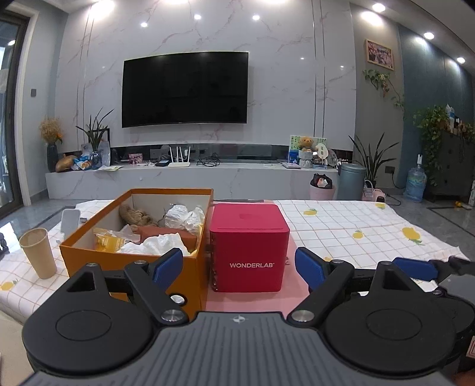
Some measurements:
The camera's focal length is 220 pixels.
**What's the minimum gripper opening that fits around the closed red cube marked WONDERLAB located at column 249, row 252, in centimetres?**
11.1

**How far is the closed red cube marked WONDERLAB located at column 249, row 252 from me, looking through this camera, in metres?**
0.310

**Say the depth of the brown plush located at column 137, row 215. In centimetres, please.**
44.0

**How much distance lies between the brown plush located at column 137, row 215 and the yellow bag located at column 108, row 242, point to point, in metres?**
0.146

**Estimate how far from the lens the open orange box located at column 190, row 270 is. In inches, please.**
9.0

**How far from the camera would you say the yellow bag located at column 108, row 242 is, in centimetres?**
29.8

